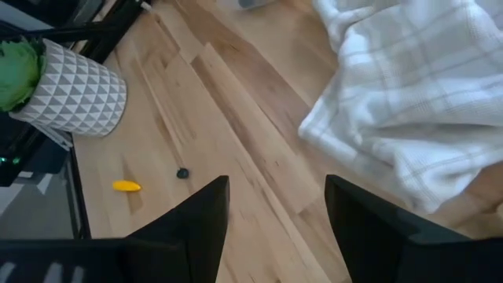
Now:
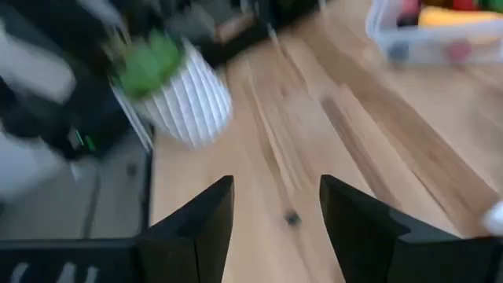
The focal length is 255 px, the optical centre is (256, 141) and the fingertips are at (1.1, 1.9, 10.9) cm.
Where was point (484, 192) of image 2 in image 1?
[302, 108]
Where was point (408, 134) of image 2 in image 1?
[254, 74]
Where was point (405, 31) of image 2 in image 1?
out of view
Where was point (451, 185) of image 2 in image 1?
[284, 109]
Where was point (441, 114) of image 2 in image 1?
[275, 49]
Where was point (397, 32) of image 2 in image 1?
out of view
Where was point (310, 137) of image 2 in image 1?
[188, 98]
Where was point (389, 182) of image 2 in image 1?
[245, 121]
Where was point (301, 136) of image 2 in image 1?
[181, 99]
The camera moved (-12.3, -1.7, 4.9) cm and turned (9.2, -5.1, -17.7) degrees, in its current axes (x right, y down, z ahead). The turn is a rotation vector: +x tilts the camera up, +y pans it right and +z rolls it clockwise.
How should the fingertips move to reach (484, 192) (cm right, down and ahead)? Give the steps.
Same point in image 1: (302, 108)
Lens distortion: small
Corrected for the turn = (302, 108) rotated by (-9.2, 5.1, 17.7) degrees = (327, 168)
Parallax in x = 327 − 484 = -157 px
Pixels from centre = 327 − 256 = 71 px
Depth = (focal length × move right − pixels from centre × move ahead) / parallax = (255 × (-12.3) − 71 × 4.9) / (-157) = (-3136.5 − 347.9) / (-157) = -3484.4 / (-157) = 22.2 cm
Right of the camera ≈ 20.1 cm
Down from the camera ≈ 4.4 cm
From the fingertips = (right, down, depth) − fingertips = (20.1, 4.4, 22.2) − (1.1, 1.9, 10.9) = (19.0, 2.5, 11.3) cm
Would the fingertips close on that exact spot? no
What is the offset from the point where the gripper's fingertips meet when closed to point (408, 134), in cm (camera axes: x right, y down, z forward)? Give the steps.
Same point in image 1: (254, 74)
Lens distortion: small
Corrected for the turn = (254, 74) rotated by (-9.2, 5.1, 17.7) degrees = (290, 121)
Parallax in x = 290 − 408 = -118 px
Pixels from centre = 290 − 256 = 34 px
Depth = (focal length × move right − pixels from centre × move ahead) / parallax = (255 × (-12.3) − 34 × 4.9) / (-118) = (-3136.5 − 166.6) / (-118) = -3303.1 / (-118) = 28.0 cm
Right of the camera ≈ 16.8 cm
Down from the camera ≈ -0.8 cm
From the fingertips = (right, down, depth) − fingertips = (16.8, -0.8, 28.0) − (1.1, 1.9, 10.9) = (15.7, -2.7, 17.1) cm
Would the fingertips close on that exact spot? no
